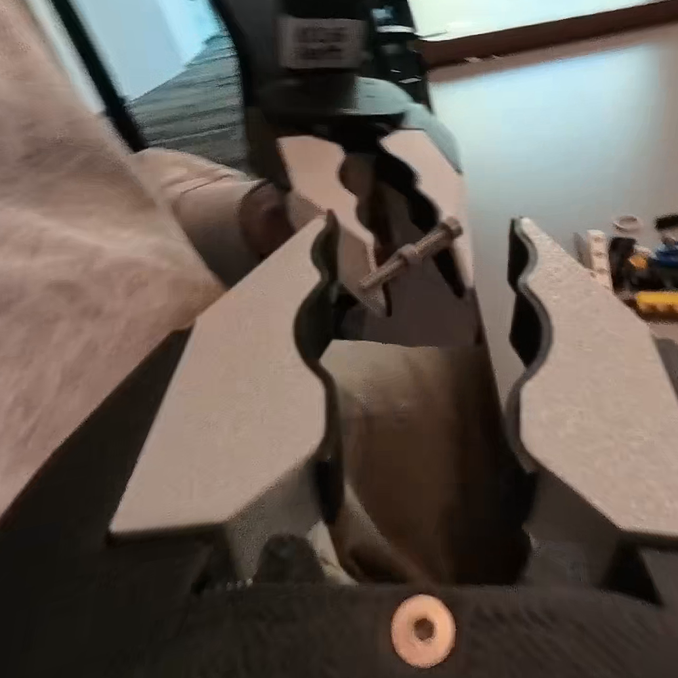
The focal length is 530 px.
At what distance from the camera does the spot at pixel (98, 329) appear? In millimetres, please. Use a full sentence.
The camera sees the spot at pixel (98, 329) at a depth of 196 millimeters.
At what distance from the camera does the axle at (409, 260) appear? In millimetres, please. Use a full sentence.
The camera sees the axle at (409, 260) at a depth of 170 millimeters.
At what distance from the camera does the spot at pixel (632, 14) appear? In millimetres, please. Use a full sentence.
The camera sees the spot at pixel (632, 14) at a depth of 597 millimeters.
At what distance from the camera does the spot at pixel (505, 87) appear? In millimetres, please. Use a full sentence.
The camera sees the spot at pixel (505, 87) at a depth of 547 millimeters.
